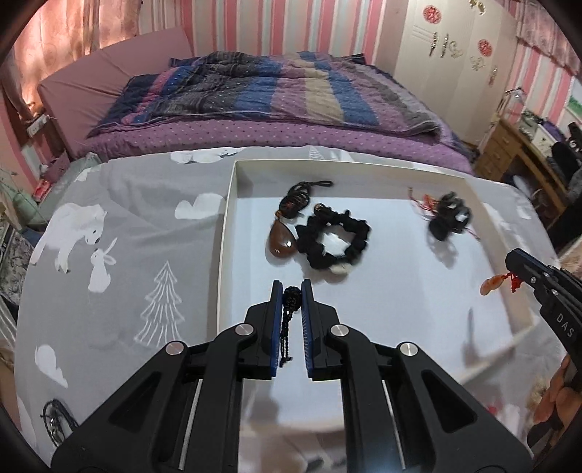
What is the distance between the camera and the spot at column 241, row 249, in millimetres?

198 mm.

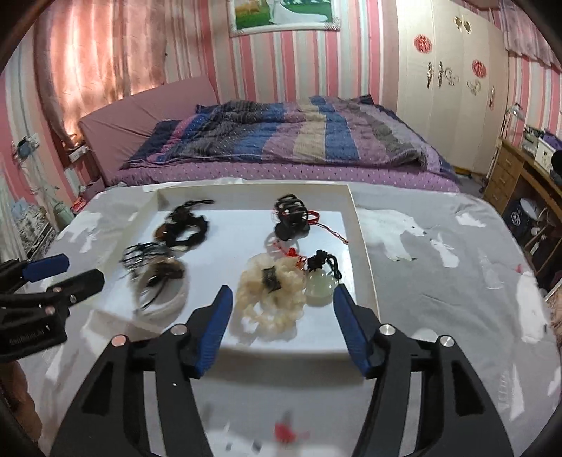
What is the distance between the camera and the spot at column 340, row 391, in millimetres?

145 mm.

